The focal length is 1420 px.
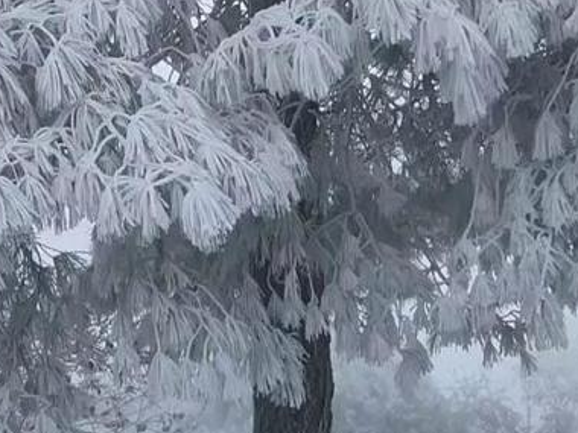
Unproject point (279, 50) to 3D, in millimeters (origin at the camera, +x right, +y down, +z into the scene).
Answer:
(-33, -544, 4684)

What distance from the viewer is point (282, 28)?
4.81 m

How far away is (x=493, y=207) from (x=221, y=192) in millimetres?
1318

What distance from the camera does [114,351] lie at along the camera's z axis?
5290 millimetres

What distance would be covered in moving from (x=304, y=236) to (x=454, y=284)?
2.95ft

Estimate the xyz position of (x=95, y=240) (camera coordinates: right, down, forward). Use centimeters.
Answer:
(-63, 8, 462)

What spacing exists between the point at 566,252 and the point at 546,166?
0.37m

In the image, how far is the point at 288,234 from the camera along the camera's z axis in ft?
18.1

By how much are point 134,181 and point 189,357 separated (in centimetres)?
89

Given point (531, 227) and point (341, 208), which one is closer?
point (531, 227)

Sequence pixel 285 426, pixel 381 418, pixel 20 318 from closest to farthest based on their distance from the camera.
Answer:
pixel 20 318 < pixel 285 426 < pixel 381 418

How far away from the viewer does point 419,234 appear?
638 centimetres

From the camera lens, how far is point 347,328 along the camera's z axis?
18.6 ft

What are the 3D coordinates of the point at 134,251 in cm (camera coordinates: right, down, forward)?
(-53, 12, 485)

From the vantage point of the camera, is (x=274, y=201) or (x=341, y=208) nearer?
(x=274, y=201)

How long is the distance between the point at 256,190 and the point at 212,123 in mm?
335

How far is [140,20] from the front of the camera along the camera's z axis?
4.88m

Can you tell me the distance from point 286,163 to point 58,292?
4.05 feet

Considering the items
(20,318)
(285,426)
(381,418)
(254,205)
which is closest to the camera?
(254,205)

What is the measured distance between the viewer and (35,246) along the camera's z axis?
5285mm

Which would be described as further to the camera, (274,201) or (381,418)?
(381,418)

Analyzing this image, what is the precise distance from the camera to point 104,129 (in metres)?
4.55

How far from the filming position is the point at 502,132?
5.17 m
